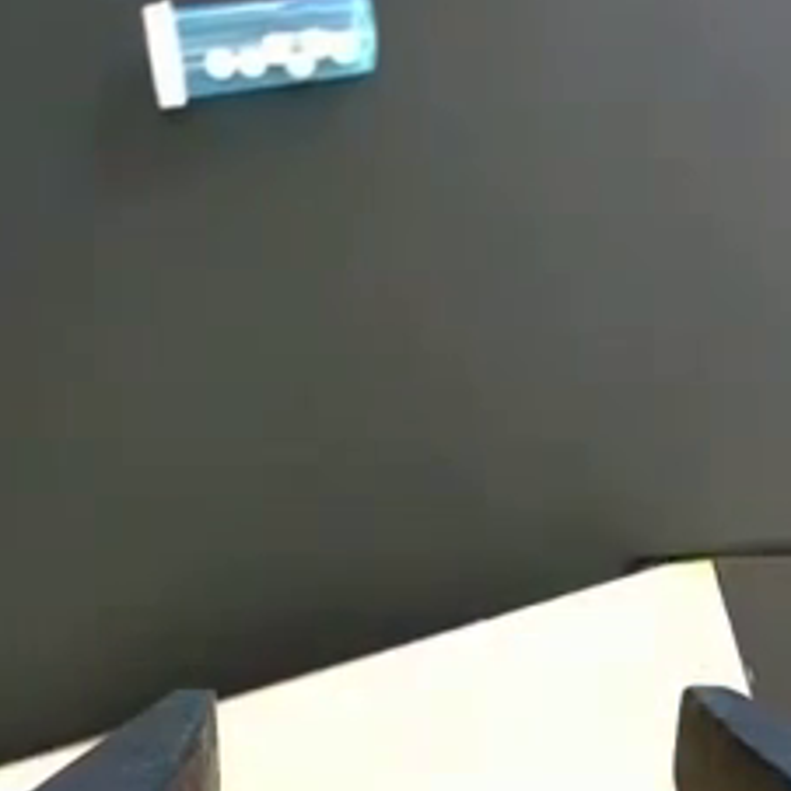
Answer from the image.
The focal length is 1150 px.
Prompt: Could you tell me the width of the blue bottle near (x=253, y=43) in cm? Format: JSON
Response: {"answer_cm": 2.3}

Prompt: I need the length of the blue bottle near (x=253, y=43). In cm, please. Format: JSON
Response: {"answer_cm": 6.2}

